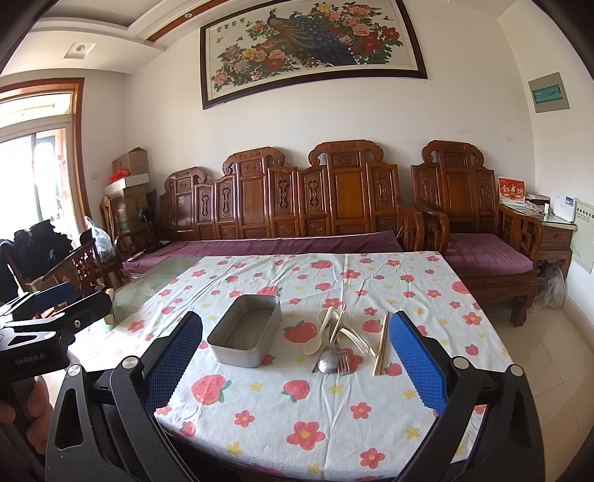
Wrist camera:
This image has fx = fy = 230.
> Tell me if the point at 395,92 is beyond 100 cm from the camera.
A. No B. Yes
B. Yes
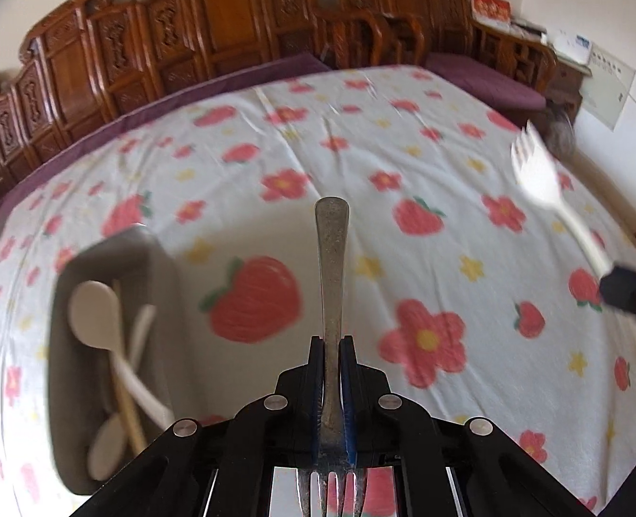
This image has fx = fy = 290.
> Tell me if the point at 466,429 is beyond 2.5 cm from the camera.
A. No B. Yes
B. Yes
